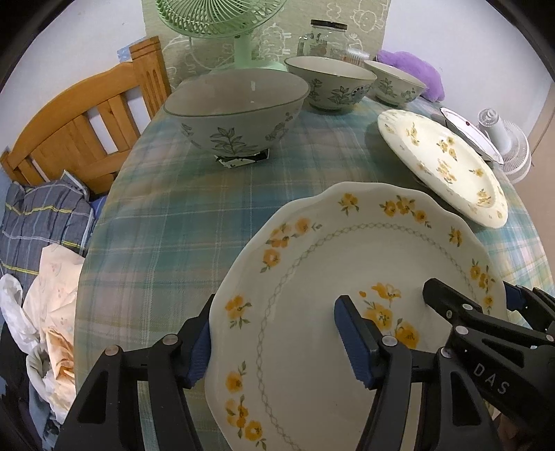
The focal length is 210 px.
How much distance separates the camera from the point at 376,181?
186 mm

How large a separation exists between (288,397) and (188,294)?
8.9cm

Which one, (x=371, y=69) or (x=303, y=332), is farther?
(x=371, y=69)

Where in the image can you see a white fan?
[502, 142]

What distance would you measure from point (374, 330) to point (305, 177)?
14.3 centimetres

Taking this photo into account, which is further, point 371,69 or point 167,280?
point 371,69

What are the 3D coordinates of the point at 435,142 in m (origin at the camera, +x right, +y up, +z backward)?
(0.227, 0.145, -0.224)

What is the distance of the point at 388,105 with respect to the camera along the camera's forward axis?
29.8 cm

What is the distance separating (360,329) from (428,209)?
10.9 cm

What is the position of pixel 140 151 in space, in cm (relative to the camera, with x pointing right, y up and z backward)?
(-17.4, 11.3, -20.7)

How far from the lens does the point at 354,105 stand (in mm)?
276

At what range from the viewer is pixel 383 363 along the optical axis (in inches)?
2.48

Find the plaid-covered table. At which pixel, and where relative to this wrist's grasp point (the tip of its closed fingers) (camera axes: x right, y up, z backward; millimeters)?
(166, 222), offset (-92, 51, -25)

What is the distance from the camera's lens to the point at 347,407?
0.300 ft

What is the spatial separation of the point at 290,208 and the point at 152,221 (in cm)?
11.9

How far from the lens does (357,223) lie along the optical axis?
0.135 meters

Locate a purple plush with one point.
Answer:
[412, 69]

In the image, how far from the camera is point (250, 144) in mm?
148

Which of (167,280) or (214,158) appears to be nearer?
(167,280)

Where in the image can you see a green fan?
(222,20)

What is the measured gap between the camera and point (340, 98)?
0.694 ft

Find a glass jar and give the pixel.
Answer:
(322, 37)
